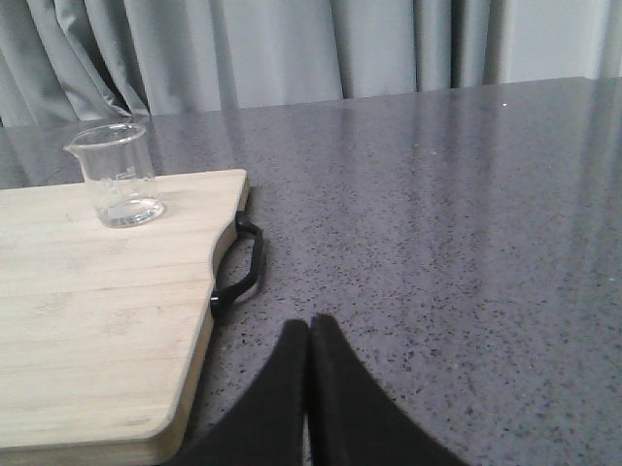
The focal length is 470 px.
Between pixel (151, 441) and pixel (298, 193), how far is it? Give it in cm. About 26.5 centimetres.
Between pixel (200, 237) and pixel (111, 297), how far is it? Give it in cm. About 7.1 centimetres.
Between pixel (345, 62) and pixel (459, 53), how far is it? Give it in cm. About 16.8 centimetres.
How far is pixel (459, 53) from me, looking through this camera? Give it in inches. About 28.0 inches.
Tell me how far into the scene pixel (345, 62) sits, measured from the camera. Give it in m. About 0.718 metres.
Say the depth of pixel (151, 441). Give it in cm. About 17.4 centimetres.
